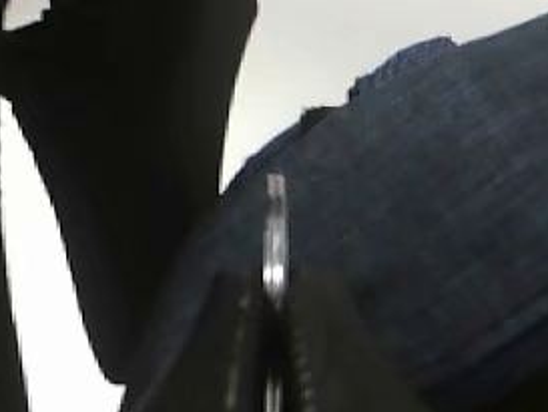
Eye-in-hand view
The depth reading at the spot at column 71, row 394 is 0.36 meters.
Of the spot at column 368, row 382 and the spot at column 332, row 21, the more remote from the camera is the spot at column 332, row 21.
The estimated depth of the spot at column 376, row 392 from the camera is 0.09 meters.
